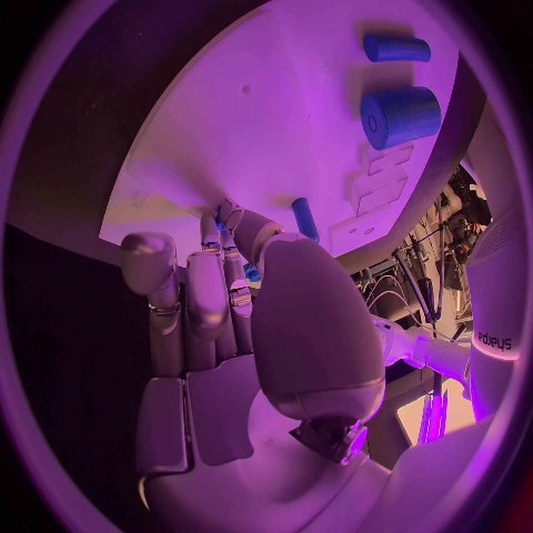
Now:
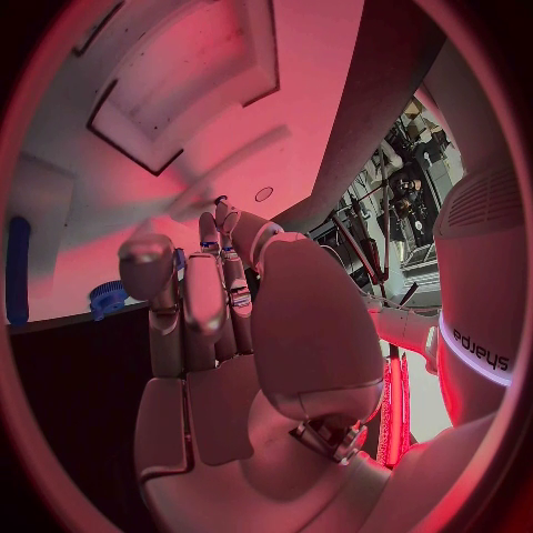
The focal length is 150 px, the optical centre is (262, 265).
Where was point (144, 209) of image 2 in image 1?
[327, 225]
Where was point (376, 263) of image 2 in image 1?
[431, 302]
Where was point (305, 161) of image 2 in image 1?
[391, 216]
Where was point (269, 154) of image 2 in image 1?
[380, 213]
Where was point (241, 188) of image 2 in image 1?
[363, 227]
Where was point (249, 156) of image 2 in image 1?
[374, 213]
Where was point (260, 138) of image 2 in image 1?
[380, 207]
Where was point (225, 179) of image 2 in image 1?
[361, 222]
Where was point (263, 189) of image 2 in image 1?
[370, 229]
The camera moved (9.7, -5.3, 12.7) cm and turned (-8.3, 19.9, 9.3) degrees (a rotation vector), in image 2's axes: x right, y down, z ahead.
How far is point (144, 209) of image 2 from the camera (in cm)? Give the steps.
Same point in image 1: (327, 225)
Lens distortion: too large to triangulate
Depth by eye ≈ 8.7 cm
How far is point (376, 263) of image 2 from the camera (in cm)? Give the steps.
Same point in image 1: (431, 302)
Lens distortion: too large to triangulate
Depth by eye ≈ 58.6 cm
